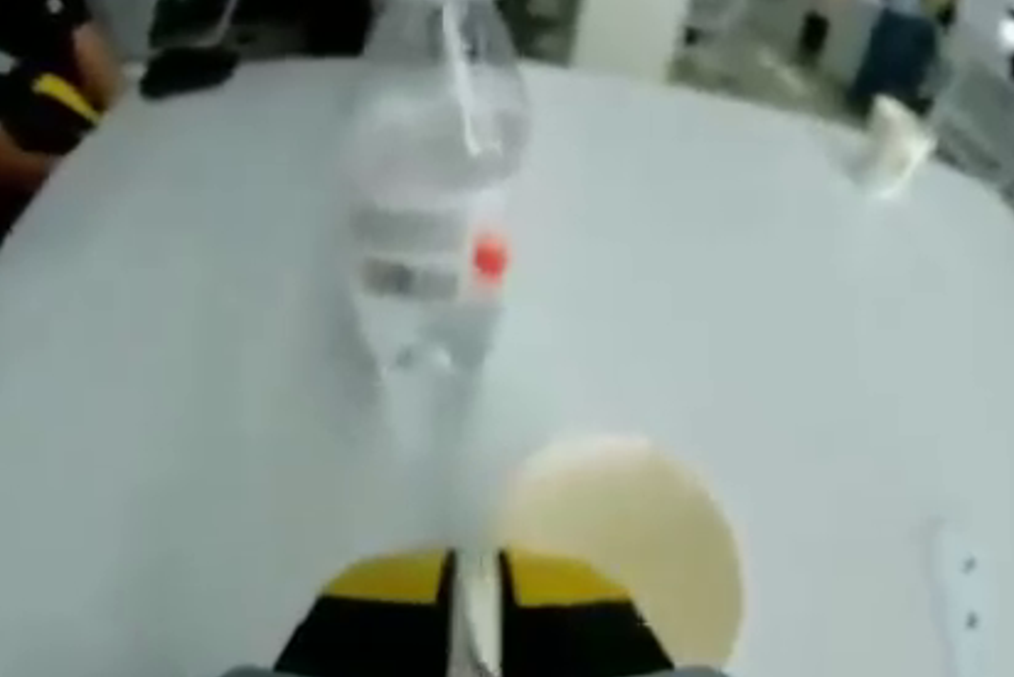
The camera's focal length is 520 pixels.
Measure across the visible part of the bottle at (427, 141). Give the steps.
True size ≈ 4.8 cm
Opposite edges: (348, 141), (525, 141)
Size in the image = 525 - 348 = 177 px
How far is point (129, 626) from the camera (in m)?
0.140
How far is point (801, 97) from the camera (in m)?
2.498
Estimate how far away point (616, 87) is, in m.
0.441
